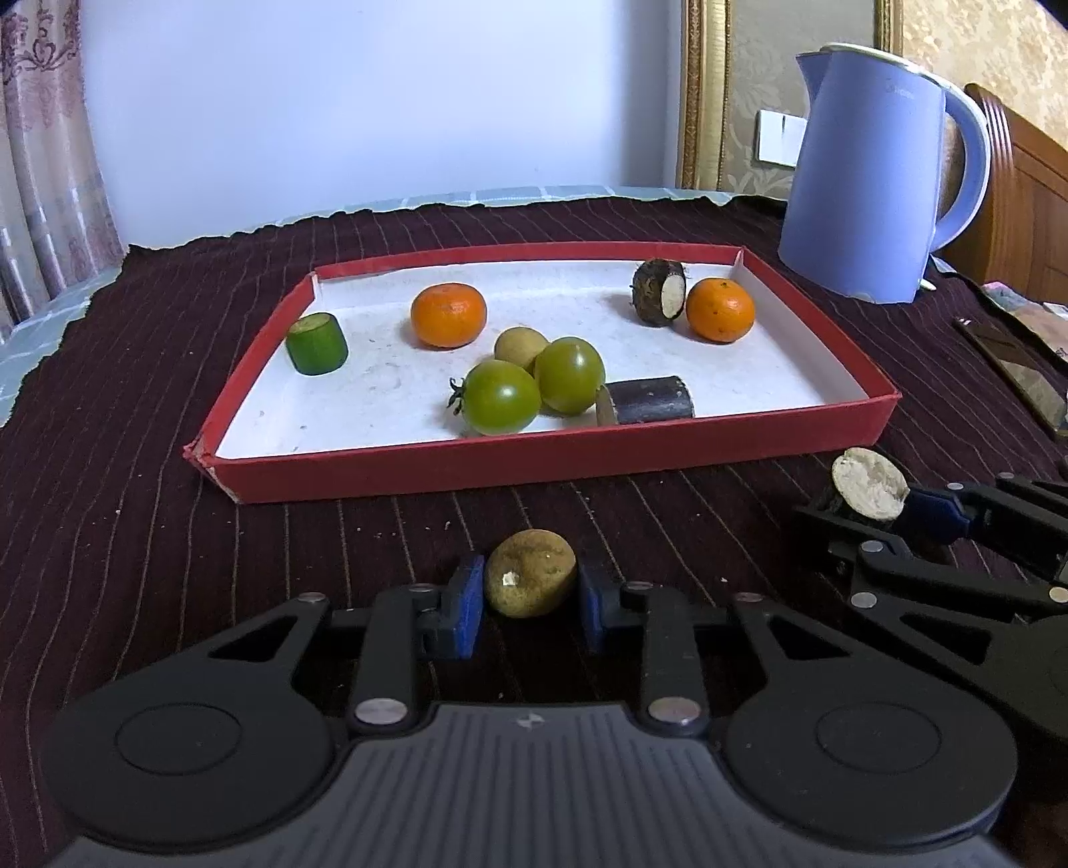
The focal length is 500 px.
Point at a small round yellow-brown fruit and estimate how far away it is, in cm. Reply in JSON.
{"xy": [530, 581], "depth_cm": 13.6}
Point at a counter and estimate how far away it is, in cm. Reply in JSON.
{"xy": [134, 535], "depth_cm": 17.9}
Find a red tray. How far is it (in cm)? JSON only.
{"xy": [555, 461], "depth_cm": 19.2}
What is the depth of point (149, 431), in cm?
23.7
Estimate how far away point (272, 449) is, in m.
0.220
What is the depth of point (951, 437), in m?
0.218
